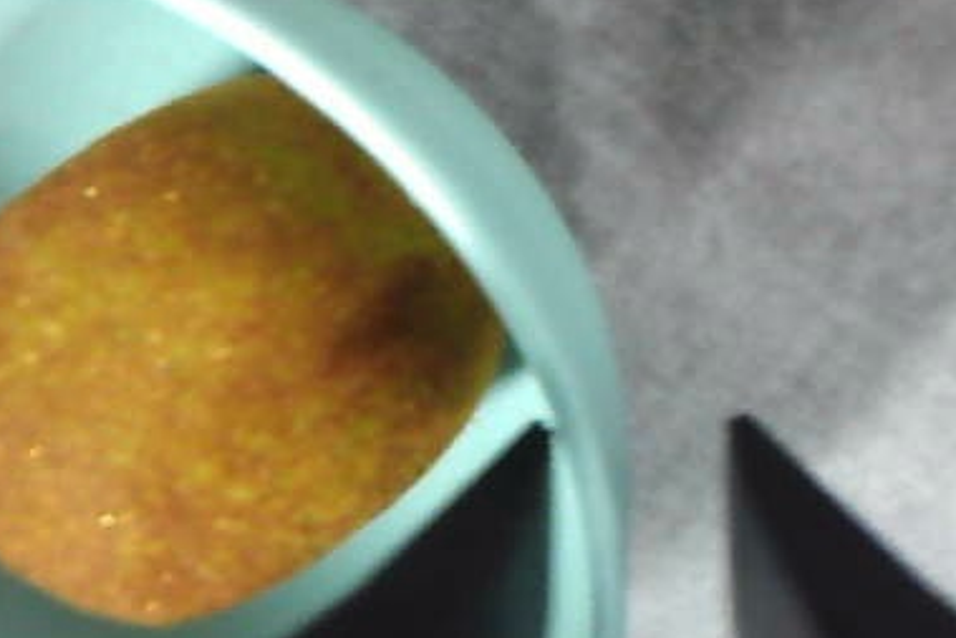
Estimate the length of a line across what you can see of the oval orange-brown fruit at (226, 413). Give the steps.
Real size ~ 5.0 cm
Edge pixels: (48, 175), (328, 549)
Size in pixels = sqrt((328 - 48)**2 + (549 - 175)**2) = 467 px
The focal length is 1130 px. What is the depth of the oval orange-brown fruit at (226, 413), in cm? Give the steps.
Depth = focal length * real size / size in pixels = 1130 * 5.0 / 467 = 12.1 cm
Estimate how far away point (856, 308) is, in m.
0.15
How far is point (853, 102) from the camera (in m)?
0.14
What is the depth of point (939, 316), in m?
0.14
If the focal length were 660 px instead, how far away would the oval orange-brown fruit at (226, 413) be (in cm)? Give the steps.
Depth = focal length * real size / size in pixels = 660 * 5.0 / 467 = 7.1 cm
